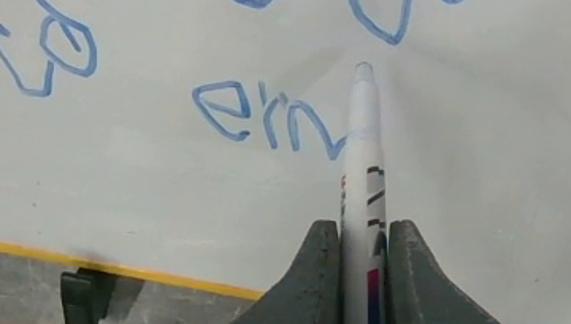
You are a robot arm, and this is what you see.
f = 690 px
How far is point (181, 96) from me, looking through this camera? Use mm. roughly 228 millimetres
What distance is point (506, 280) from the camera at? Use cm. roughly 26.1 centimetres
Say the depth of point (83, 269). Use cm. roughly 30.5 centimetres
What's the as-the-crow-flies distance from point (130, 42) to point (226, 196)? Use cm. roughly 6.9 centimetres
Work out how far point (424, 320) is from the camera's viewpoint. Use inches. roughly 3.5 inches
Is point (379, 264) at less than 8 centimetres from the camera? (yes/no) no
